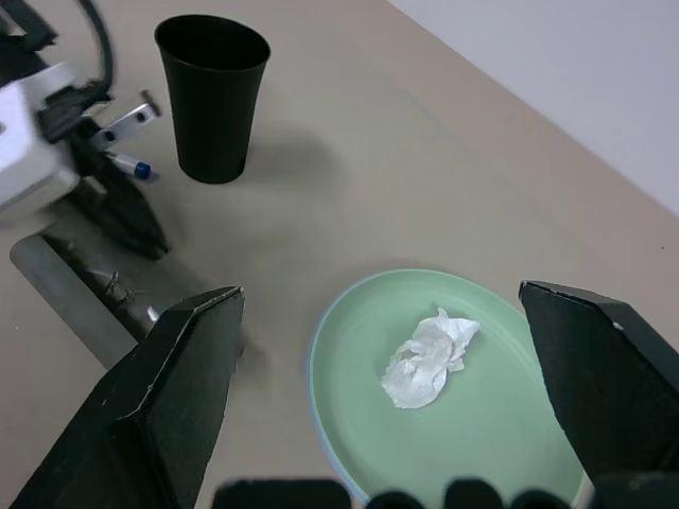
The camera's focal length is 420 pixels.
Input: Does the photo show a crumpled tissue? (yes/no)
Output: yes
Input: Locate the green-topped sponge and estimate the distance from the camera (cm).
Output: I don't see a green-topped sponge.
